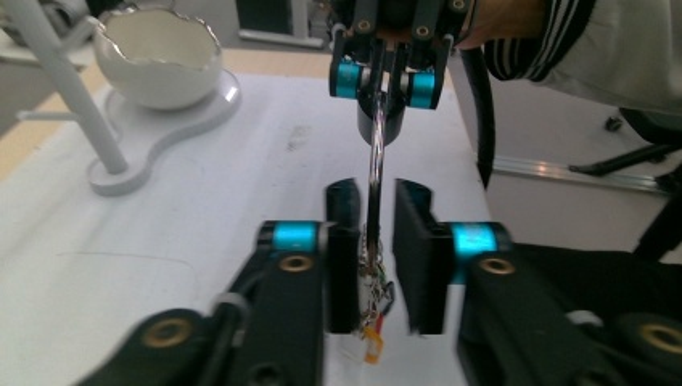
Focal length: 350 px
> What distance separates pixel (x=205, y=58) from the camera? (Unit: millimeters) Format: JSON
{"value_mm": 432}
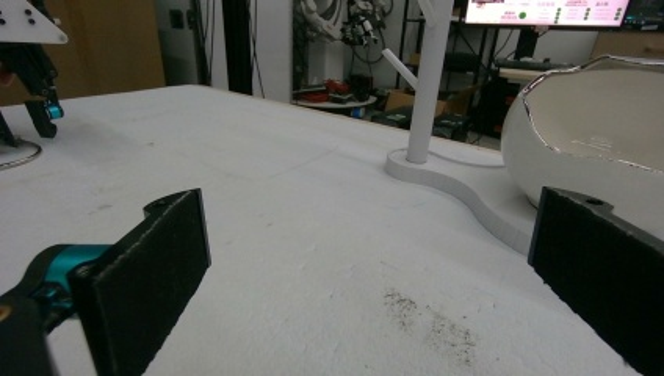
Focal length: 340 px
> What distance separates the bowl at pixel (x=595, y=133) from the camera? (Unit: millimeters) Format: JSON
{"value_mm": 267}
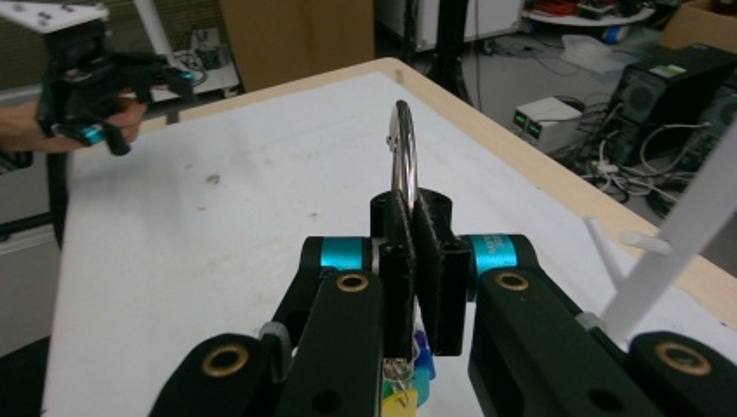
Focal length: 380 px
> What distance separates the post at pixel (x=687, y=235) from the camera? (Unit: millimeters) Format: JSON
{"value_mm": 185}
